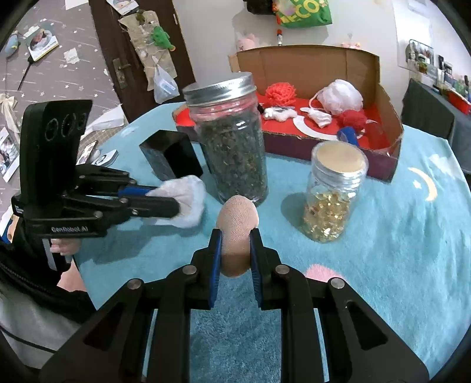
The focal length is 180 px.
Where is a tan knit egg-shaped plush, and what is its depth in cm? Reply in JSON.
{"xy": [238, 224], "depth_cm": 11.2}
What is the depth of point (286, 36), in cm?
87.5
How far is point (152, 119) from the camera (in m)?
0.538
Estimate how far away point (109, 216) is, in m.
0.110
